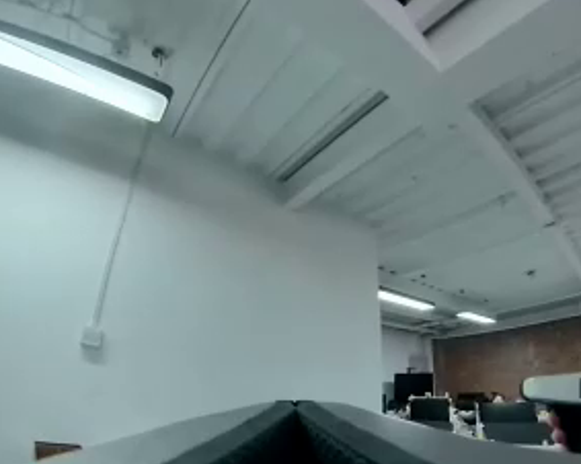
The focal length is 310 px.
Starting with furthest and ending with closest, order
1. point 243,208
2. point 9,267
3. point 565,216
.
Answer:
point 565,216 → point 243,208 → point 9,267

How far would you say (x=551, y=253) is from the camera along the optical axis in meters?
3.089

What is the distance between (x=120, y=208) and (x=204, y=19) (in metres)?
1.026

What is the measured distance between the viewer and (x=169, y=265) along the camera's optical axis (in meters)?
1.586

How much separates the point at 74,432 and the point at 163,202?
125.1 centimetres

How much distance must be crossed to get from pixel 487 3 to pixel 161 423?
7.763 feet

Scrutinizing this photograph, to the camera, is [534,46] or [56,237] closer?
[534,46]

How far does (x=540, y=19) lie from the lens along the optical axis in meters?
0.828

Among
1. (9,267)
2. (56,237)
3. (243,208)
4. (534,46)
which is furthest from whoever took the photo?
(243,208)

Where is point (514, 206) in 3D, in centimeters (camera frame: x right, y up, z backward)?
(193.0, 23.9, -233.5)

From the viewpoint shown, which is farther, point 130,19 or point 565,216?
point 565,216

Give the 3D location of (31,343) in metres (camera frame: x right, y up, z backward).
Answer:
(-1.129, -0.476, -1.066)

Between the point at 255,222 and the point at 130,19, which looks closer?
the point at 130,19

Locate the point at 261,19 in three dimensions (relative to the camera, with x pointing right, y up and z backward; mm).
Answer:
(-126, 939, -1220)

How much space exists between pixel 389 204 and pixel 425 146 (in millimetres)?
708

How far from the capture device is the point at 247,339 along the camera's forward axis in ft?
5.545

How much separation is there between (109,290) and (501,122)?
235.8cm

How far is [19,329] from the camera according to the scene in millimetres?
1055

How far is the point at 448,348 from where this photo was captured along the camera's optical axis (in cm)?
582.3

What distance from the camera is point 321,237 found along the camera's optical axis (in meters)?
2.349

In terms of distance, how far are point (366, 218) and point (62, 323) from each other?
2387 mm

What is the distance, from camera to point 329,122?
5.740ft

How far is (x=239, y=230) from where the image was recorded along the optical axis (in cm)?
193.1
